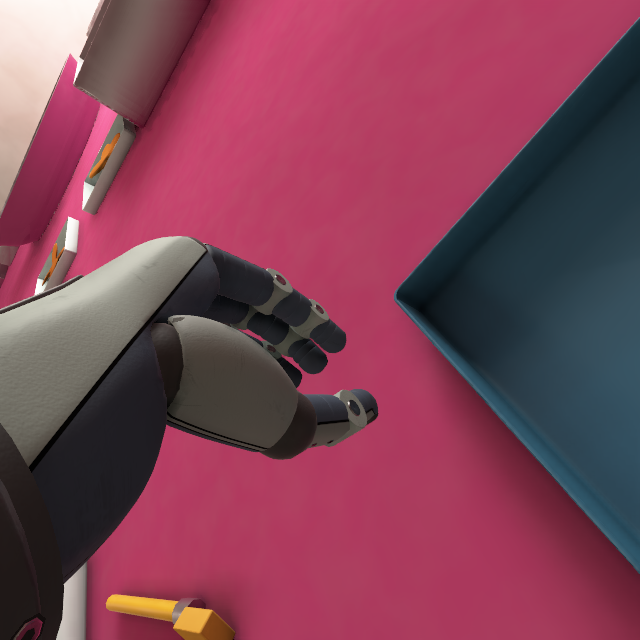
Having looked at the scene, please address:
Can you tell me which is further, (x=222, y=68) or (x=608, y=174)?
(x=222, y=68)

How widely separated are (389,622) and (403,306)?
0.22 metres

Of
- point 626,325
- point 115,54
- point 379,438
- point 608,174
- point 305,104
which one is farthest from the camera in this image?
point 115,54

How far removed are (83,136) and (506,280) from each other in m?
2.87

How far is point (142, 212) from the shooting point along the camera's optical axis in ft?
3.36

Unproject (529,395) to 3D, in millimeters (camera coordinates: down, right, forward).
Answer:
(48, 134, 244)

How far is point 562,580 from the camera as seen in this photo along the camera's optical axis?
0.21 metres

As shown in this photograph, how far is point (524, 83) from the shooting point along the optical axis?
31.8 cm

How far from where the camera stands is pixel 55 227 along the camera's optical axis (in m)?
2.26

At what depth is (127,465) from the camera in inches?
2.47

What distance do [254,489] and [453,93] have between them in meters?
0.45

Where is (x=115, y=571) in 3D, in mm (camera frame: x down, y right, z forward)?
(367, -298, 556)

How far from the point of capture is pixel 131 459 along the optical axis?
64 mm

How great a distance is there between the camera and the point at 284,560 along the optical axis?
347mm

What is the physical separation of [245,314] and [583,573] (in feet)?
0.74

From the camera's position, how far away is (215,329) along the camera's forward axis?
0.274ft

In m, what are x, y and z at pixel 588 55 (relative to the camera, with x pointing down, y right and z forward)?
(-0.199, 0.202, 0.287)

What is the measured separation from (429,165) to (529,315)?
183 millimetres

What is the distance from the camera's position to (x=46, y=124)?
2193 mm

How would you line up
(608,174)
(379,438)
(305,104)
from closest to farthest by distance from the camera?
(608,174), (379,438), (305,104)

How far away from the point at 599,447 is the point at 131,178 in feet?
4.55

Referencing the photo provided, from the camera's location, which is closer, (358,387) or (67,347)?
(67,347)
